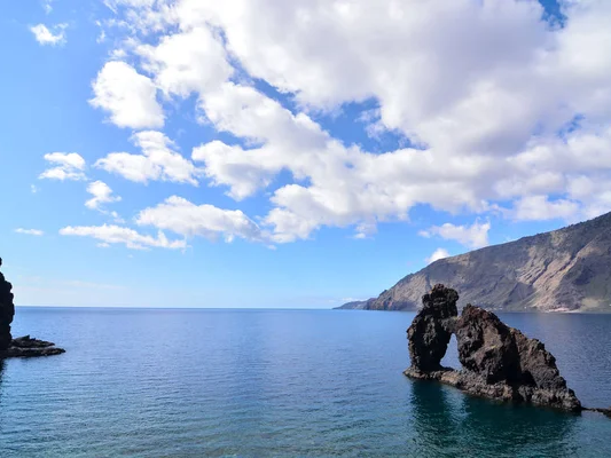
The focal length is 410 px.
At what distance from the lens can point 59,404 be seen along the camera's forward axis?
59867mm

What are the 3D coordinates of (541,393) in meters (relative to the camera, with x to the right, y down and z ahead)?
(34.84, 24.33, 59.76)

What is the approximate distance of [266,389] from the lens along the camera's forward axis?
70.5 meters

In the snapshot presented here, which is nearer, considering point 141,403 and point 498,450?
point 498,450

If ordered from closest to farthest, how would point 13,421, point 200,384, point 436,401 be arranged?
point 13,421, point 436,401, point 200,384

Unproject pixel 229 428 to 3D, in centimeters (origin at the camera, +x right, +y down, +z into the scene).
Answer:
(-895, 2389, 4960)

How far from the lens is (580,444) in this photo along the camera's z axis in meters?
43.9

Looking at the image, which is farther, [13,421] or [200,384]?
[200,384]

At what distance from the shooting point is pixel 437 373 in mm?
78045

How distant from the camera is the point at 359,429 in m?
49.3

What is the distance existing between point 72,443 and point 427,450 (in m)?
37.1

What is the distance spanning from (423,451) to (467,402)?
74.4 feet

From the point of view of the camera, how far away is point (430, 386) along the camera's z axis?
7277 cm

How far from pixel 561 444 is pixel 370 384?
117 ft

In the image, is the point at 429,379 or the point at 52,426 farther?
the point at 429,379

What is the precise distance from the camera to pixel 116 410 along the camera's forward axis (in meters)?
56.5

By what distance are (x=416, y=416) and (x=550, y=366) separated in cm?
2306

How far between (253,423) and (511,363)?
4187 cm

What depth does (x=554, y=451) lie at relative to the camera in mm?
42068

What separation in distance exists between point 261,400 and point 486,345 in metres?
37.7

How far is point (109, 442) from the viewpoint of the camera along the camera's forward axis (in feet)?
146

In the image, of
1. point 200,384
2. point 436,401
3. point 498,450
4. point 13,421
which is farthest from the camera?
point 200,384

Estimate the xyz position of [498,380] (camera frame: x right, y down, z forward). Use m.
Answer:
(30.87, 24.41, 65.15)
